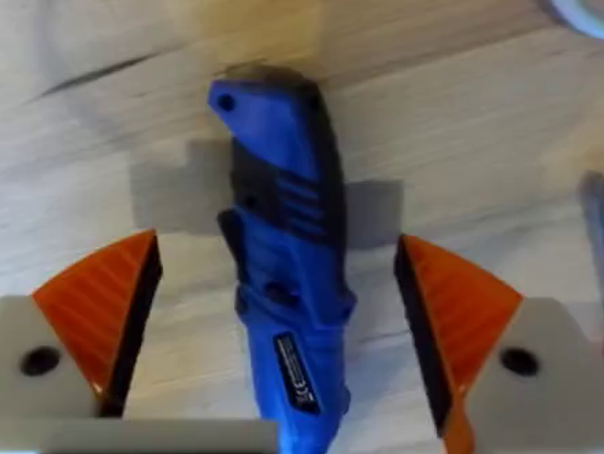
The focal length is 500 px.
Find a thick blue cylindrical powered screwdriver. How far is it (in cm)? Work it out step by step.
Location: (282, 269)
Edges: (237, 274), (344, 265)
Size in pixels = sqrt((344 - 237)^2 + (274 - 265)^2) = 107 px
Physical size: about 4.8 cm
Depth = focal length * physical size / size in pixels = 500 * 4.8 / 107 = 22.4 cm
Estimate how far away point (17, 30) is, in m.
0.21
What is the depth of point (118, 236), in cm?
25.2
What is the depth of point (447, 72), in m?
0.22
